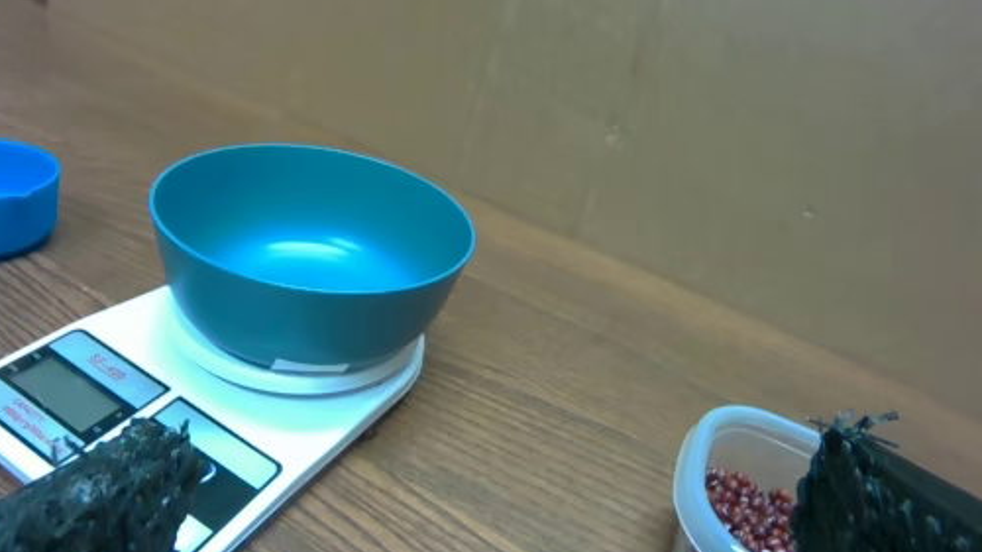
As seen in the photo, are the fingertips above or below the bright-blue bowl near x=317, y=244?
The fingertips appear below the bright-blue bowl near x=317, y=244 in the photo.
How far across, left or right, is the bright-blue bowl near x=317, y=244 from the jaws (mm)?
About 124 millimeters left.
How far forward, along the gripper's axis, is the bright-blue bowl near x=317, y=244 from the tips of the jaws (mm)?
About 298 millimeters.
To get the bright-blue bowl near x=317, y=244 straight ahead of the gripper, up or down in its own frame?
It's down in the gripper's frame.
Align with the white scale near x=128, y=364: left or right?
That's left.
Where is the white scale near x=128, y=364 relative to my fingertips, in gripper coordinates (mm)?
You'd move 188 millimeters left, 122 millimeters down and 183 millimeters forward.
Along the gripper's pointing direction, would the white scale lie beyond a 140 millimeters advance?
yes
